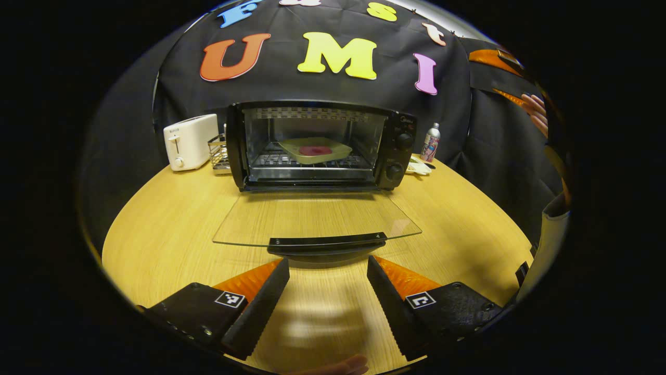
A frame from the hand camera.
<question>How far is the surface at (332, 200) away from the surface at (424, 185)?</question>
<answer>26.4 cm</answer>
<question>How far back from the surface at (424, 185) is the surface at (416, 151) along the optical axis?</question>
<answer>33.2 cm</answer>
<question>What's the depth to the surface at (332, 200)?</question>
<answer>30.8 cm</answer>
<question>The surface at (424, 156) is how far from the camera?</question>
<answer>54.8 cm</answer>
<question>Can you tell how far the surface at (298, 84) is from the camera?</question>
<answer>49.5 cm</answer>
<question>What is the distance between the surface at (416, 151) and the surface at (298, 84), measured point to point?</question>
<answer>63.6 cm</answer>
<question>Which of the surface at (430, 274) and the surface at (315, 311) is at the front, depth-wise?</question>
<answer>The surface at (315, 311)</answer>
